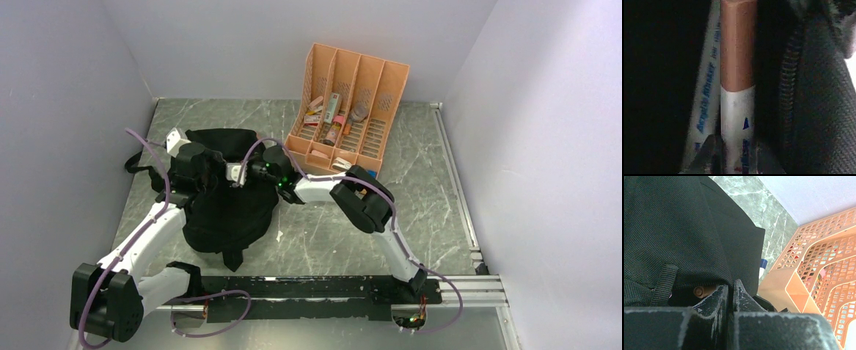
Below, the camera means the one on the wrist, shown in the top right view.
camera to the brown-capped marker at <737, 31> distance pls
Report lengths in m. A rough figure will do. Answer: 0.12 m
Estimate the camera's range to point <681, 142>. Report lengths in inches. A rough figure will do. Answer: 6 in
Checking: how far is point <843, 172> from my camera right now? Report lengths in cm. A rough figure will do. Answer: 11 cm
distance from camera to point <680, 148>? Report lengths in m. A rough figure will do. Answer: 0.16 m
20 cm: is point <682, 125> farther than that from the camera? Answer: no
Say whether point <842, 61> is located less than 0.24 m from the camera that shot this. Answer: yes
